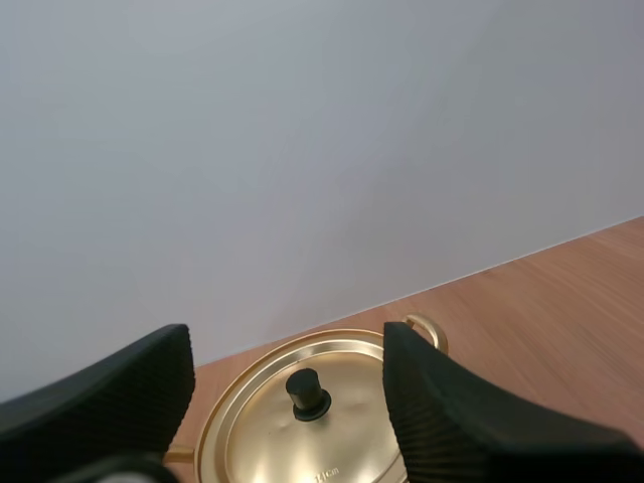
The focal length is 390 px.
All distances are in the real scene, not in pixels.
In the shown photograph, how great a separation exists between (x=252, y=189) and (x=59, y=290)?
24.2cm

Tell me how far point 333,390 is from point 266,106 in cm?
26.3

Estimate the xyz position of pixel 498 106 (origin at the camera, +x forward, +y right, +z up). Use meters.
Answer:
(0.402, 0.175, 0.139)

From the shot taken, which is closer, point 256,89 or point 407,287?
point 256,89

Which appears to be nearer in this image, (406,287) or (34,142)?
(34,142)

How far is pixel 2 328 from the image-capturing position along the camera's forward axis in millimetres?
434

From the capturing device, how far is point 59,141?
36.4 centimetres

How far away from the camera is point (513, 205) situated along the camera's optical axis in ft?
1.474

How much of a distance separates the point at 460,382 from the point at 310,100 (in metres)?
0.347

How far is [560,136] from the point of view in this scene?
42.3 cm

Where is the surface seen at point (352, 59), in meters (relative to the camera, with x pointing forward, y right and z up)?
(0.368, 0.022, 0.171)

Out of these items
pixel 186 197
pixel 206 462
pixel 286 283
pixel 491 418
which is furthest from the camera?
pixel 286 283

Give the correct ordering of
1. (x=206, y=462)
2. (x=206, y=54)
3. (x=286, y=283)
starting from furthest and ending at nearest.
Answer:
(x=286, y=283) > (x=206, y=54) > (x=206, y=462)

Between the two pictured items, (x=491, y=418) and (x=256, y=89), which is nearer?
(x=491, y=418)

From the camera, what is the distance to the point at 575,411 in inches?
11.22

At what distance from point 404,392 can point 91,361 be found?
49.6 cm

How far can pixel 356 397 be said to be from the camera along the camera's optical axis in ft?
0.879

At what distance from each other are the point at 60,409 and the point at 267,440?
22.0 cm

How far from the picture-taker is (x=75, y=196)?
0.387 meters

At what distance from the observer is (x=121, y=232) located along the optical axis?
0.408 metres

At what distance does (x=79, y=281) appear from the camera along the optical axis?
425mm

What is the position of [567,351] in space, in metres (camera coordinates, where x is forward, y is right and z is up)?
(0.334, 0.205, -0.096)

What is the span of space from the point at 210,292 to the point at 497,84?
37.9 centimetres
